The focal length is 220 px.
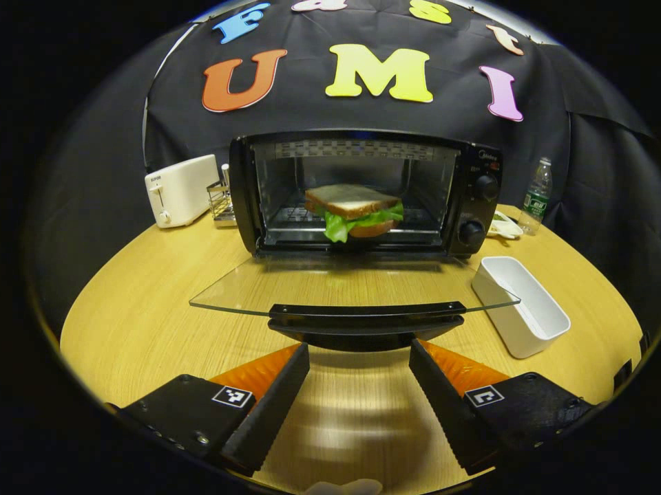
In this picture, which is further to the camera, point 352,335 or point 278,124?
point 278,124

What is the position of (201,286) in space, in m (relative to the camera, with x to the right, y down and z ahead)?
(-0.194, 0.063, 0.281)

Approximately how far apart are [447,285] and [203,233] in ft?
1.570

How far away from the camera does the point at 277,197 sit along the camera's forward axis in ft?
1.137

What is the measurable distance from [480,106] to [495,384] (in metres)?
0.879

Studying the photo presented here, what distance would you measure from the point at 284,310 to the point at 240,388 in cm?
6.5

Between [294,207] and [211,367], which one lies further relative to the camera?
[294,207]

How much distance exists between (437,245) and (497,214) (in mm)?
328

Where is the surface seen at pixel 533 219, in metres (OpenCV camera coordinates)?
(0.476, -0.081, 0.353)

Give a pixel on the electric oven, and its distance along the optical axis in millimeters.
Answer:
(365, 192), 313 millimeters

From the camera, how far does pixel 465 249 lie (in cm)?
27.8

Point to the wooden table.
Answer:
(144,309)

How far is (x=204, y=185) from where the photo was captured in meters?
0.502

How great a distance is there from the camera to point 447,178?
0.247 metres

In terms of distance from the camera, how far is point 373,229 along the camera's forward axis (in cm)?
26.6

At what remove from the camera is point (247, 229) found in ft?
0.967

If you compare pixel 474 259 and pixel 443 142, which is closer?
pixel 443 142

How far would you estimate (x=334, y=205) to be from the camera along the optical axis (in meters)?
0.271

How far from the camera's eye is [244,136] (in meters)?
0.221
